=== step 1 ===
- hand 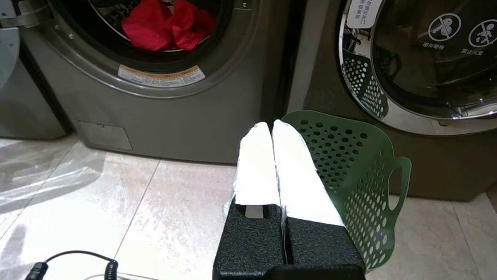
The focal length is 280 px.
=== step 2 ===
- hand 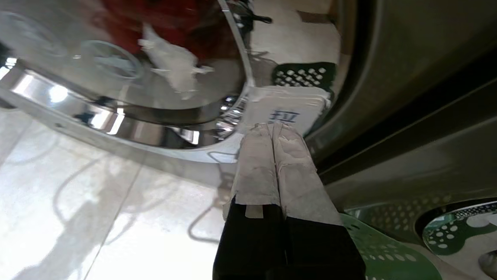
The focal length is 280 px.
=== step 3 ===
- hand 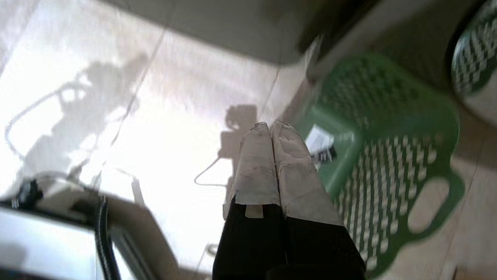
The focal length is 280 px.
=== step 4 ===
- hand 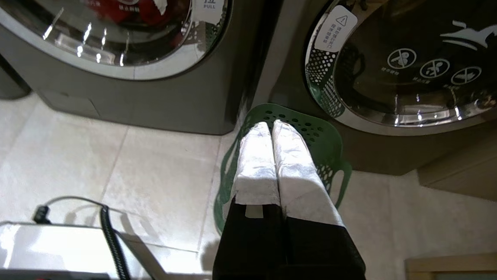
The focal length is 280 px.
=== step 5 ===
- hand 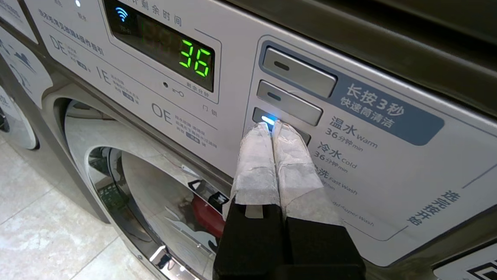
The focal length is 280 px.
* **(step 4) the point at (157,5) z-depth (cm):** 56.3
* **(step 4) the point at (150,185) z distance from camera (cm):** 94.8
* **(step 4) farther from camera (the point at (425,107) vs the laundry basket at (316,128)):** laundry basket at (316,128)
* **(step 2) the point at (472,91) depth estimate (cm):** 20.3
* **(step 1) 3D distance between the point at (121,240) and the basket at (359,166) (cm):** 71.9
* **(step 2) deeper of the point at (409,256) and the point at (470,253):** point at (409,256)
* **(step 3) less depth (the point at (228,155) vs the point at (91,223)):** point at (91,223)
